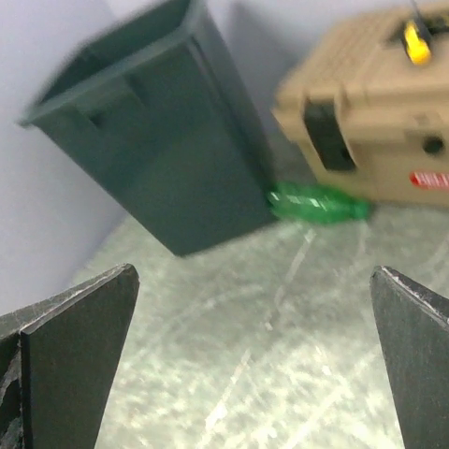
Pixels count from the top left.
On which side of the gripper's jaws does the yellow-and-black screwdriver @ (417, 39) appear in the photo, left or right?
right

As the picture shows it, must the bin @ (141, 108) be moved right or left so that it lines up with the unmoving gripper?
right

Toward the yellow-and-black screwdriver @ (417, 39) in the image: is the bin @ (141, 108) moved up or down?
up

